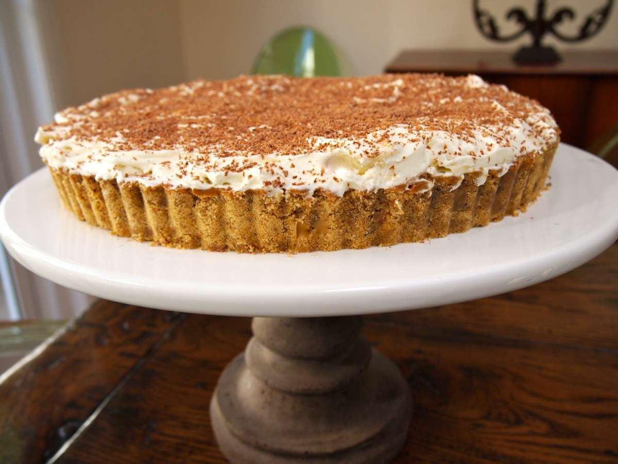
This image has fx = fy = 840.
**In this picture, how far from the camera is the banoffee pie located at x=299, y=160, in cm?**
38.9 cm or so.

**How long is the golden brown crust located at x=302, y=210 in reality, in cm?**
Probably 22.8 cm.

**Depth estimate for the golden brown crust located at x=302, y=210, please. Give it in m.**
Maybe 0.391 m.

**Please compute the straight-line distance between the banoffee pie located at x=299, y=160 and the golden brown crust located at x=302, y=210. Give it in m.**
0.024 m or so.

